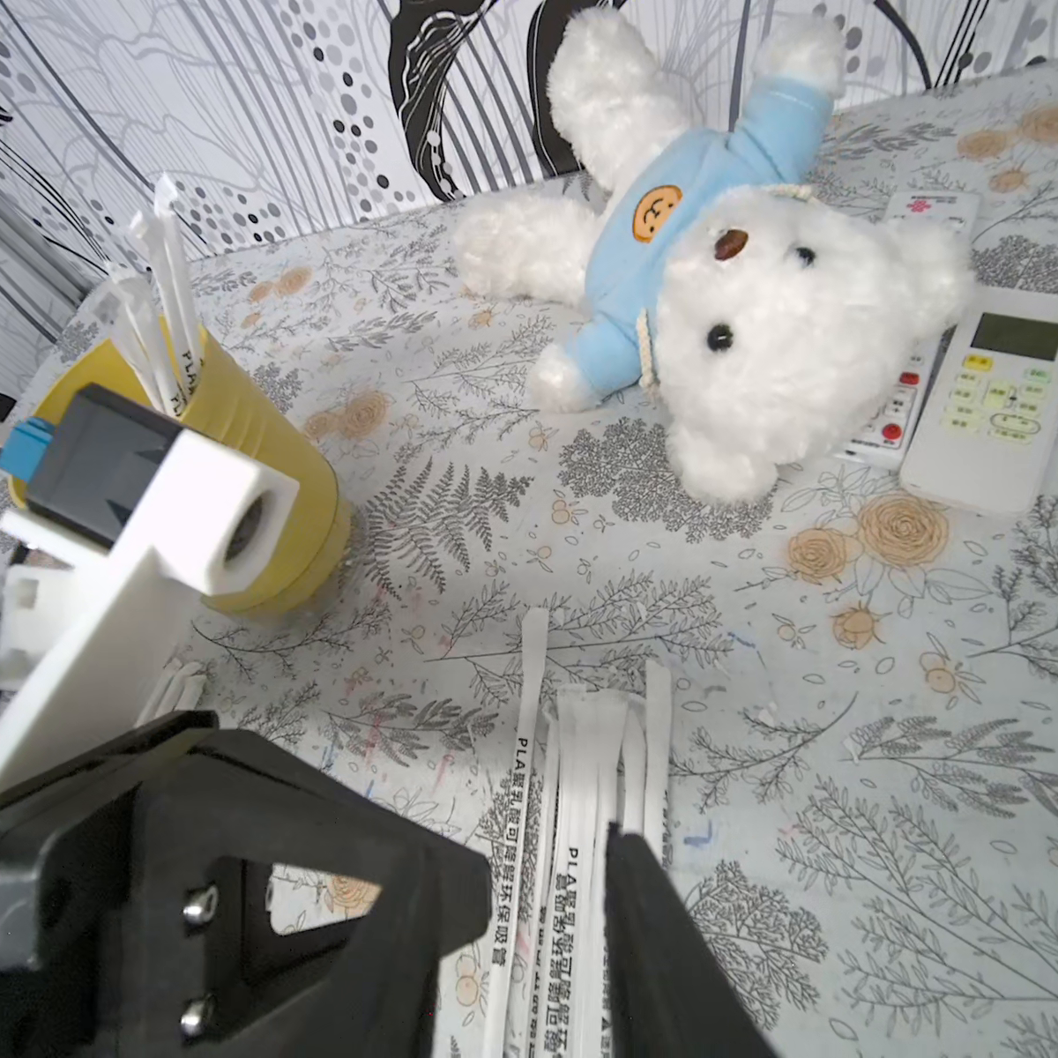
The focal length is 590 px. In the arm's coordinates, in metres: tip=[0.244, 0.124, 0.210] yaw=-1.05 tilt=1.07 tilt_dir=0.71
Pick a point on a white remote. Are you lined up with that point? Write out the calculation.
White remote: at (975, 465)
Where the gripper would land if lowered vertically: (674, 918)
Error right in the image ≈ 0.167 m
Error up in the image ≈ 0.172 m
Image right, in the arm's axes = (cos(yaw), sin(yaw)) = (cos(-1.05), sin(-1.05)) = (0.498, -0.867)
Image up, in the arm's axes = (-sin(yaw), cos(yaw)) = (0.867, 0.498)
Move = error right · image right + error up · image up = 0.167 · (0.498, -0.867) + 0.172 · (0.867, 0.498) = (0.232, -0.059) m
New position = tip + move = (0.244, 0.124) + (0.232, -0.059) = (0.476, 0.065) m
Length of the move = √(0.232² + (-0.059)²) = 0.239 m
Lined up (within 0.02 m)? 0.239 ≥ 0.02, so no
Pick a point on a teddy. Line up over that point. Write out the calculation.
Teddy: at (763, 306)
Where the gripper would land if lowered vertically: (674, 918)
Error right in the image ≈ 0.078 m
Error up in the image ≈ 0.212 m
Image right, in the arm's axes = (cos(yaw), sin(yaw)) = (cos(-1.05), sin(-1.05)) = (0.498, -0.867)
Image up, in the arm's axes = (-sin(yaw), cos(yaw)) = (0.867, 0.498)
Move = error right · image right + error up · image up = 0.078 · (0.498, -0.867) + 0.212 · (0.867, 0.498) = (0.223, 0.038) m
New position = tip + move = (0.244, 0.124) + (0.223, 0.038) = (0.467, 0.162) m
Length of the move = √(0.223² + 0.038²) = 0.226 m
Already lined up (within 0.02 m)? 0.226 ≥ 0.02, so no
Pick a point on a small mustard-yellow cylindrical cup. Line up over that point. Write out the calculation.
Small mustard-yellow cylindrical cup: at (228, 413)
Where the gripper would land if lowered vertically: (674, 918)
Error right in the image ≈ -0.169 m
Error up in the image ≈ 0.187 m
Image right, in the arm's axes = (cos(yaw), sin(yaw)) = (cos(-1.05), sin(-1.05)) = (0.498, -0.867)
Image up, in the arm's axes = (-sin(yaw), cos(yaw)) = (0.867, 0.498)
Move = error right · image right + error up · image up = -0.169 · (0.498, -0.867) + 0.187 · (0.867, 0.498) = (0.078, 0.240) m
New position = tip + move = (0.244, 0.124) + (0.078, 0.240) = (0.322, 0.364) m
Length of the move = √(0.078² + 0.240²) = 0.252 m
Already lined up (within 0.02 m)? 0.252 ≥ 0.02, so no
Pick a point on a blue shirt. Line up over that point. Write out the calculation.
Blue shirt: at (711, 163)
Where the gripper would land if lowered vertically: (674, 918)
Error right in the image ≈ 0.071 m
Error up in the image ≈ 0.305 m
Image right, in the arm's axes = (cos(yaw), sin(yaw)) = (cos(-1.05), sin(-1.05)) = (0.498, -0.867)
Image up, in the arm's axes = (-sin(yaw), cos(yaw)) = (0.867, 0.498)
Move = error right · image right + error up · image up = 0.071 · (0.498, -0.867) + 0.305 · (0.867, 0.498) = (0.300, 0.090) m
New position = tip + move = (0.244, 0.124) + (0.300, 0.090) = (0.544, 0.214) m
Length of the move = √(0.300² + 0.090²) = 0.313 m
Already lined up (within 0.02 m)? 0.313 ≥ 0.02, so no
